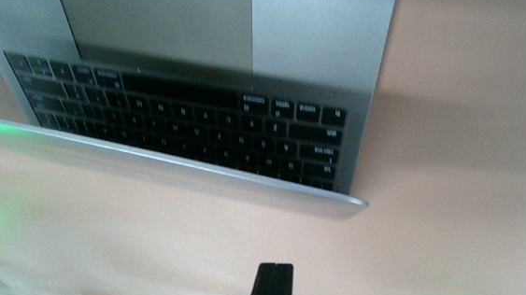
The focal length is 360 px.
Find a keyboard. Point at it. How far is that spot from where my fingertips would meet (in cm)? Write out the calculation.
Where the fingertips would meet: at (277, 285), depth: about 16.4 cm
Keyboard: at (283, 138), depth: about 28.7 cm
Forward = object depth - fingertip depth = 28.7 - 16.4 = 12.3 cm
Right of the fingertips: about -0.3 cm
Down from the fingertips: about -7.2 cm
Straight-line distance = sqrt(forward^2 + right^2 + down^2) = sqrt(12.3^2 + (-0.3)^2 + (-7.2)^2) = 14.3 cm
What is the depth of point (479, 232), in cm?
32.4
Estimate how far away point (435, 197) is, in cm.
30.7
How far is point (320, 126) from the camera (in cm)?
27.3
